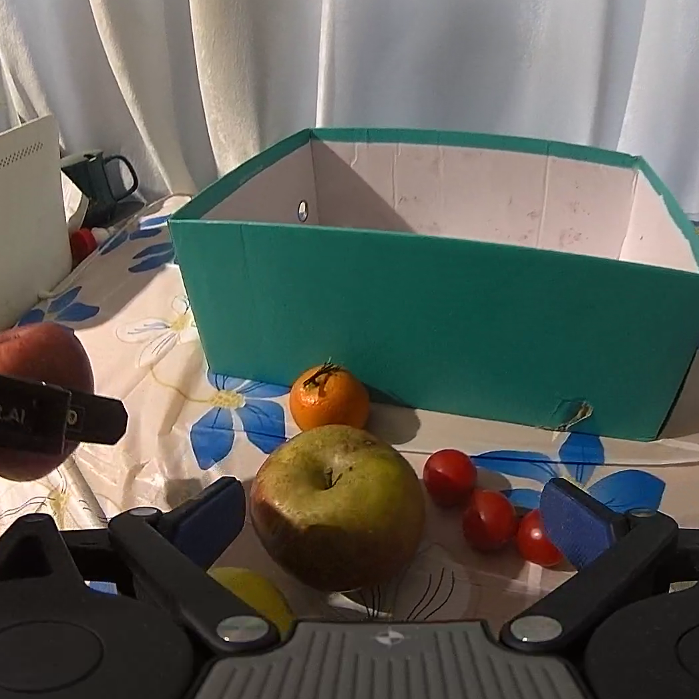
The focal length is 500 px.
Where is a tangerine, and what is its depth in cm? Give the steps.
Position in the image: (329, 397)
Edges: (289, 398), (369, 395)
Apparent span = sqrt((369 - 289)**2 + (398 - 395)**2) = 80 px
True span ~ 4.1 cm
Distance = focal length * true span / apparent span = 500 * 4.1 / 80 = 25.6 cm
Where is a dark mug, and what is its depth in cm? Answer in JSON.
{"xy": [107, 179], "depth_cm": 53.6}
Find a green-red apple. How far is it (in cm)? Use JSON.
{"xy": [338, 509], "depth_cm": 16.9}
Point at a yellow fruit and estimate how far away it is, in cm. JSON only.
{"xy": [251, 589], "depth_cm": 14.0}
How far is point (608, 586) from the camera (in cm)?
6.4
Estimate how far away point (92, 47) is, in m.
0.448
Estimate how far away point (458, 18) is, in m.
0.414
